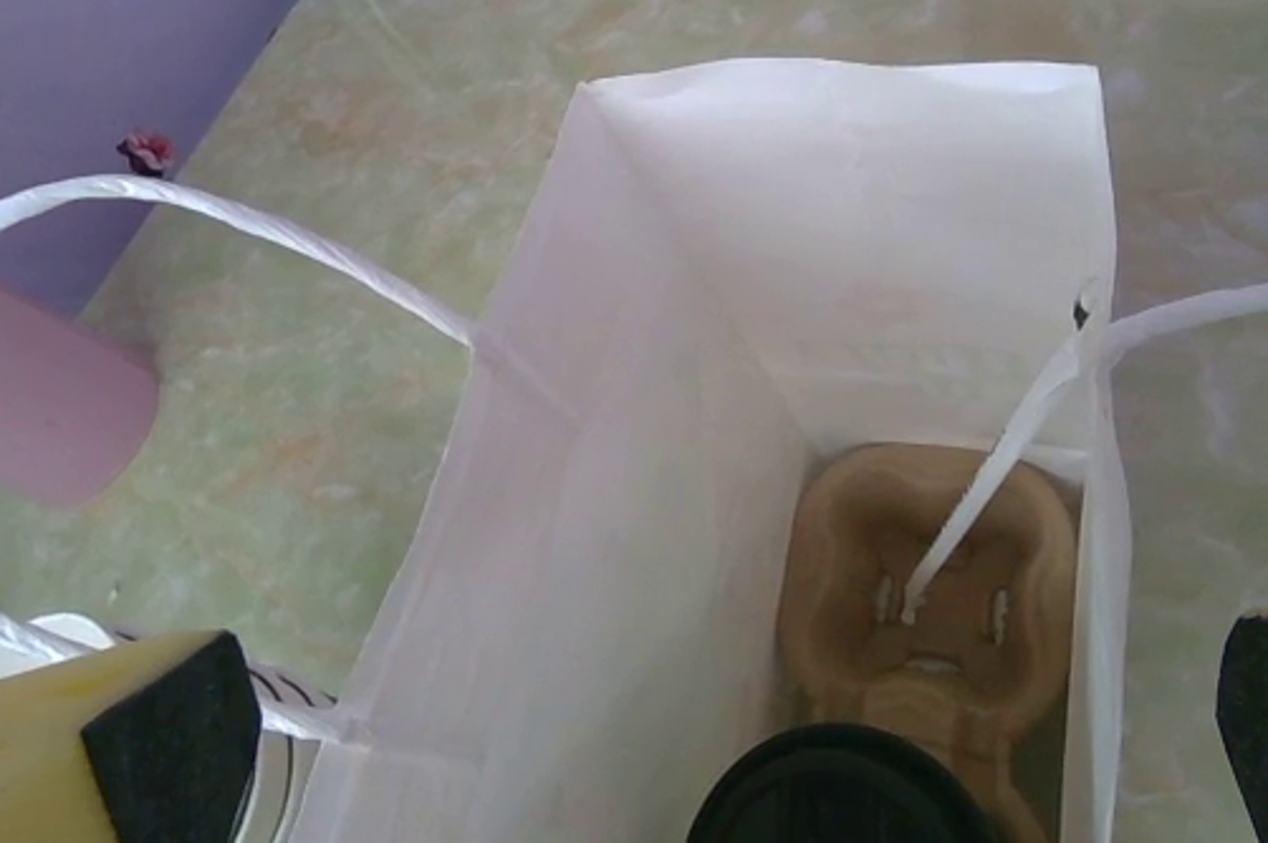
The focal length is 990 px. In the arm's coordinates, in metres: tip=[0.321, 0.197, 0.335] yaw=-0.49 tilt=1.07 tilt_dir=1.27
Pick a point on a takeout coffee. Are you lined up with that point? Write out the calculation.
Takeout coffee: pixel (824, 824)
Spot straight below the gripper: (1001, 840)
Offset right in the image ≈ -0.042 m
Offset up in the image ≈ 0.005 m
Image right, in the arm's axes = (cos(yaw), sin(yaw)) = (cos(-0.49), sin(-0.49)) = (0.882, -0.471)
Image up, in the arm's axes = (-sin(yaw), cos(yaw)) = (0.471, 0.882)
Move = offset right × image right + offset up × image up = -0.042 × (0.882, -0.471) + 0.005 × (0.471, 0.882) = (-0.035, 0.024) m
Target = tip + move = (0.321, 0.197) + (-0.035, 0.024) = (0.286, 0.221) m
Length of the move = √((-0.035)² + 0.024²) = 0.042 m
Lined up (within 0.02 m)? 0.042 ≥ 0.02, so no
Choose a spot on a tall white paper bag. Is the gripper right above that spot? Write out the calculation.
Tall white paper bag: pixel (862, 233)
Spot straight below the gripper: (1001, 840)
Offset right in the image ≈ -0.002 m
Offset up in the image ≈ 0.133 m
Image right, in the arm's axes = (cos(yaw), sin(yaw)) = (cos(-0.49), sin(-0.49)) = (0.882, -0.471)
Image up, in the arm's axes = (-sin(yaw), cos(yaw)) = (0.471, 0.882)
Move = offset right × image right + offset up × image up = -0.002 × (0.882, -0.471) + 0.133 × (0.471, 0.882) = (0.061, 0.118) m
Target = tip + move = (0.321, 0.197) + (0.061, 0.118) = (0.382, 0.315) m
Length of the move = √(0.061² + 0.118²) = 0.133 m
Lined up (within 0.02 m)? 0.133 ≥ 0.02, so no
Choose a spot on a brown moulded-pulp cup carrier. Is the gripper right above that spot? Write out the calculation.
Brown moulded-pulp cup carrier: pixel (935, 599)
Spot straight below the gripper: (1001, 840)
Offset right in the image ≈ -0.023 m
Offset up in the image ≈ 0.094 m
Image right, in the arm's axes = (cos(yaw), sin(yaw)) = (cos(-0.49), sin(-0.49)) = (0.882, -0.471)
Image up, in the arm's axes = (-sin(yaw), cos(yaw)) = (0.471, 0.882)
Move = offset right × image right + offset up × image up = -0.023 × (0.882, -0.471) + 0.094 × (0.471, 0.882) = (0.024, 0.094) m
Target = tip + move = (0.321, 0.197) + (0.024, 0.094) = (0.345, 0.291) m
Length of the move = √(0.024² + 0.094²) = 0.097 m
Lined up (within 0.02 m)? 0.097 ≥ 0.02, so no
